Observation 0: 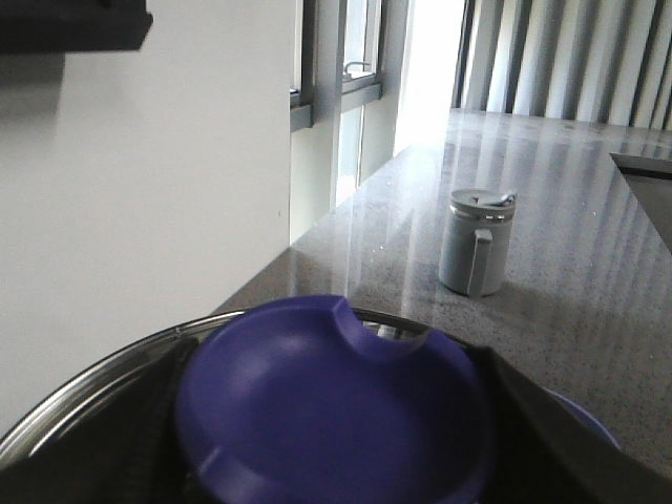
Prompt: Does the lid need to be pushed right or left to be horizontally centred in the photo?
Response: Left

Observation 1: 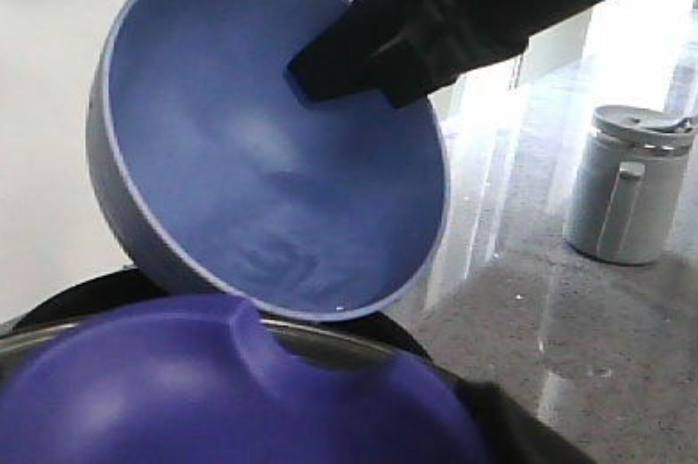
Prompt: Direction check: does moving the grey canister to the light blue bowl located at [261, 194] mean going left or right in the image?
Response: Left

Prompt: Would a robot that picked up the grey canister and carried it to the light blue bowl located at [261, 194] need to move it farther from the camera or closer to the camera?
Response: Closer

